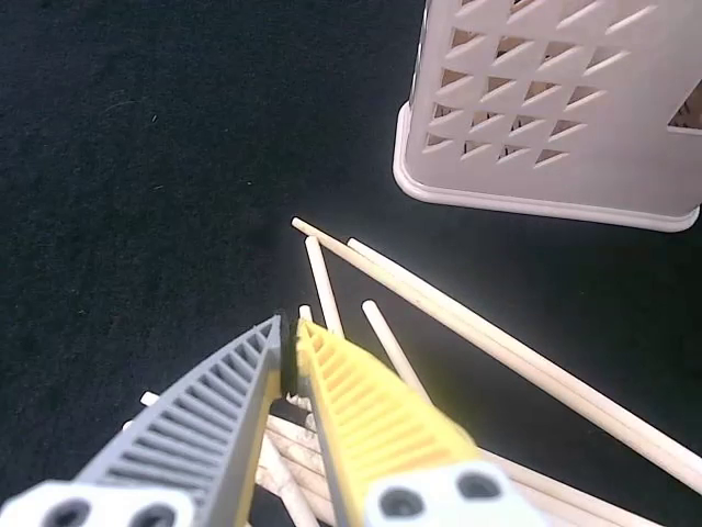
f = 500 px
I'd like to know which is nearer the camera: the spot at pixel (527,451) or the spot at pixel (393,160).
spot at pixel (527,451)
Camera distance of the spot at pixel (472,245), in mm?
226
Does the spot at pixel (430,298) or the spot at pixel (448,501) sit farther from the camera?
spot at pixel (430,298)
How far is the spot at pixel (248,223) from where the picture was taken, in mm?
227
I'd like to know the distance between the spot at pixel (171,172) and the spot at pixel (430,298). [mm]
136
